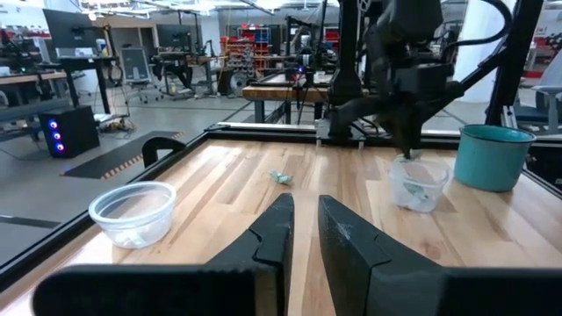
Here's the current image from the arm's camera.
The depth of pixel [75, 144] is 291 cm.
Of the two, pixel [62, 183] and pixel [28, 205], the farther is pixel [62, 183].
Of pixel [18, 115] and pixel [229, 212], the one nearer the lens is pixel [229, 212].
